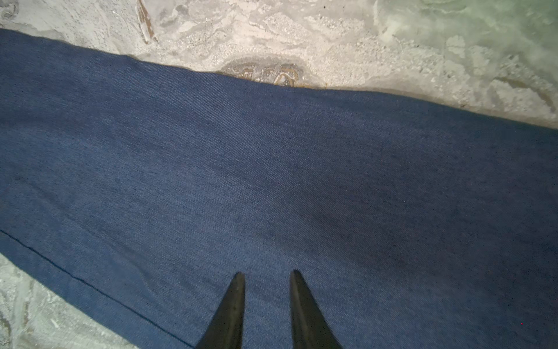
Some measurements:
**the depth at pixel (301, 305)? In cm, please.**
7.1 centimetres

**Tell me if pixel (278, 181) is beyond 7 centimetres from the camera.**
yes

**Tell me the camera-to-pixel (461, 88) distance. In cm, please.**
13.9 centimetres

